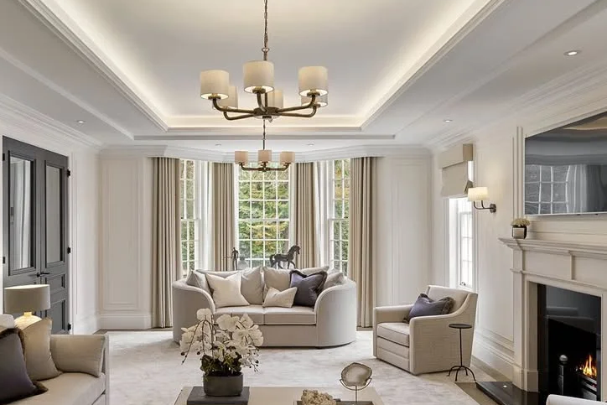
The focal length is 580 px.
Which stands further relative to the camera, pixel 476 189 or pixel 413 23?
pixel 476 189

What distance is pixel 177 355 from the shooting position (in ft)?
19.8

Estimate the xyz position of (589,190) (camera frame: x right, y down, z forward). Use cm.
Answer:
(195, -7, 409)

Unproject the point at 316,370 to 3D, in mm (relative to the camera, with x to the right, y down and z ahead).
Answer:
(126, 1641, 5549)

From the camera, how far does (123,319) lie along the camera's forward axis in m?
7.45

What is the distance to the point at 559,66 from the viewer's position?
3.96 metres

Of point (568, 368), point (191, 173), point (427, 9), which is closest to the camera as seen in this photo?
point (427, 9)

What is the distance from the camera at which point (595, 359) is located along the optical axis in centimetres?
415

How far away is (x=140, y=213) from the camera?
753cm

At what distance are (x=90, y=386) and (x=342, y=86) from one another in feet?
10.9

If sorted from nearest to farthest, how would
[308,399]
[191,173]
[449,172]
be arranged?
[308,399] < [449,172] < [191,173]

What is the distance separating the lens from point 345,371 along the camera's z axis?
301cm

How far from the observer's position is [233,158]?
8.54m

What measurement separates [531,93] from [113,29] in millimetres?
3170

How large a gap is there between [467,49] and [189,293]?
415cm

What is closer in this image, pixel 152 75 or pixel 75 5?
pixel 75 5

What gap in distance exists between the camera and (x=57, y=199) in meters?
6.05

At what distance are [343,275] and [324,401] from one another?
405cm

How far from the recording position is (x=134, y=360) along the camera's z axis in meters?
5.72

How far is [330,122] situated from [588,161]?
10.7ft

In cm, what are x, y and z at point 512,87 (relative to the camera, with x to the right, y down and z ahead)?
(157, -86, 452)

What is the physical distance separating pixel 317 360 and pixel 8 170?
3519 mm

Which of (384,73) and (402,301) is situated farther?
(402,301)
